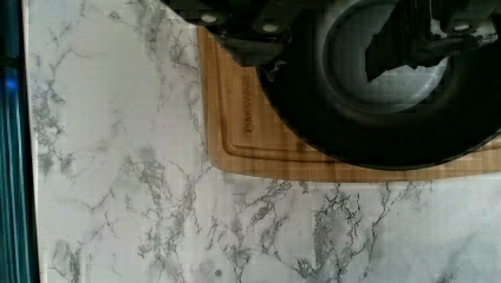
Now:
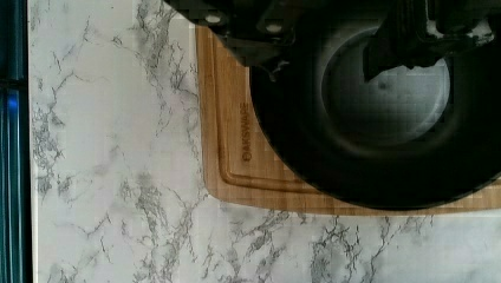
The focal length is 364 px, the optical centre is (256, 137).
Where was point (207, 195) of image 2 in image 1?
[210, 167]
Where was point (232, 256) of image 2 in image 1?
[236, 226]
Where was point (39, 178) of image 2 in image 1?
[41, 155]
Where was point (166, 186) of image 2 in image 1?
[168, 160]
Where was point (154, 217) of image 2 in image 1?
[158, 190]
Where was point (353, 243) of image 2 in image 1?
[355, 210]
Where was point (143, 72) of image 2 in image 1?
[142, 47]
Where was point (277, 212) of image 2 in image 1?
[279, 183]
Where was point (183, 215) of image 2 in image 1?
[187, 187]
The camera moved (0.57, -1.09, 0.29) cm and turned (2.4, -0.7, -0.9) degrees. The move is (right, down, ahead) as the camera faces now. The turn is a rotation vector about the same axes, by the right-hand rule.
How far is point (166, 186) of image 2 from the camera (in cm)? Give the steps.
In image 1: (168, 160)
Lens distortion: small
Without the rotation = (168, 160) rotated by (-2.4, 0.7, 0.9) degrees = (172, 174)
Shift in y = 174 - 186 = -12 px
Pixels from centre = 174 - 137 = 37 px
Depth = (focal length * move down - pixels from centre * move ahead) / shift = (364 * (-1.09) - 37 * 0.29) / (-12) = (-396.76 - 10.73) / (-12) = -407.49 / (-12) = 34.0 cm
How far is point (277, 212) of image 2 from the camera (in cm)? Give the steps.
In image 1: (279, 183)
Lens distortion: small
Without the rotation = (279, 183) rotated by (-2.4, 0.7, 0.9) degrees = (283, 199)
Shift in y = 199 - 212 = -13 px
Pixels from centre = 199 - 137 = 62 px
Depth = (focal length * move down - pixels from centre * move ahead) / shift = (364 * (-1.09) - 62 * 0.29) / (-13) = (-396.76 - 17.98) / (-13) = -414.74 / (-13) = 31.9 cm
